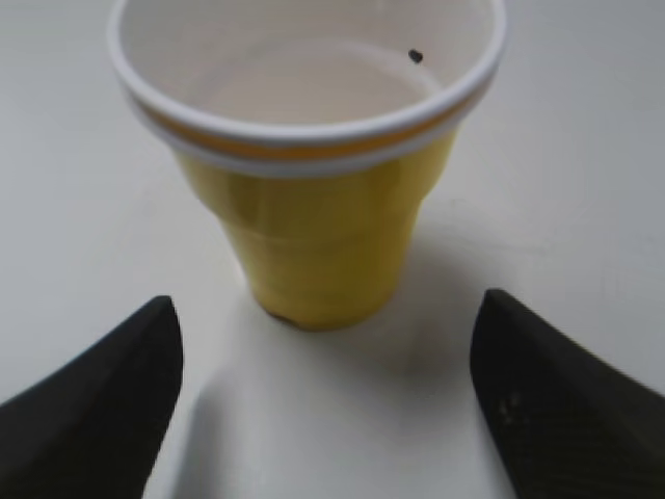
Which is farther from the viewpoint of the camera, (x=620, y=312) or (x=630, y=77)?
(x=630, y=77)

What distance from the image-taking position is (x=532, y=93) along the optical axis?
0.20 meters

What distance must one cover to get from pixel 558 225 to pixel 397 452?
87mm

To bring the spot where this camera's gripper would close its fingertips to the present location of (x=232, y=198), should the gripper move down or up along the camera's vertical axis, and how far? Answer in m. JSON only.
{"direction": "up", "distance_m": 0.031}

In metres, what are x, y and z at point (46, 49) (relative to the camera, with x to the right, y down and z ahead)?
(-0.128, -0.080, 0.228)

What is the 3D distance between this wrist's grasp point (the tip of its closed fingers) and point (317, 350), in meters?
0.02

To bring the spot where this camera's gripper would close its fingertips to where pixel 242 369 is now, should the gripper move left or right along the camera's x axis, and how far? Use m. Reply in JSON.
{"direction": "left", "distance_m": 0.023}

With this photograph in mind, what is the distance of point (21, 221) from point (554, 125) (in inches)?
7.41

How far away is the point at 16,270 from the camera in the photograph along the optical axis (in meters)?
0.16

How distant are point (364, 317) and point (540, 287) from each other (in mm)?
53

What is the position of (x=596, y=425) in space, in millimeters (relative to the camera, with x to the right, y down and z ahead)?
(38, 28, 74)

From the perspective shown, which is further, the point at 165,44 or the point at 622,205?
the point at 622,205

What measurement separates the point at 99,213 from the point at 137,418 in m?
0.10

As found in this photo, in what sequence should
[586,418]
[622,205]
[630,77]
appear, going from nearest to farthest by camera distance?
[586,418], [622,205], [630,77]

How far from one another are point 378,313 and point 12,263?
114 mm

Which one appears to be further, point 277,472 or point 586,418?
point 277,472

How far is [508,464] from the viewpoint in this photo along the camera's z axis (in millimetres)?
105

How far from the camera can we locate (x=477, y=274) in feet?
0.50

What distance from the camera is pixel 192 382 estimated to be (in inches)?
5.33

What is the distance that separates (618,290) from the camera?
0.483 feet

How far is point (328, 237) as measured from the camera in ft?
0.31

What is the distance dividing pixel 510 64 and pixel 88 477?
20.1 cm

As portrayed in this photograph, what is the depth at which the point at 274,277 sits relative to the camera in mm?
117

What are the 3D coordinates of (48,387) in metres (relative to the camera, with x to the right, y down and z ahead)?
(-0.044, 0.024, 0.080)

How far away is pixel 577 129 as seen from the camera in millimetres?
186

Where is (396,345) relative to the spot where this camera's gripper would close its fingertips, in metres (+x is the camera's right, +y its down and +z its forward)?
(0.018, 0.006, 0.018)

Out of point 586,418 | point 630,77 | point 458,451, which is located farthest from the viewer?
point 630,77
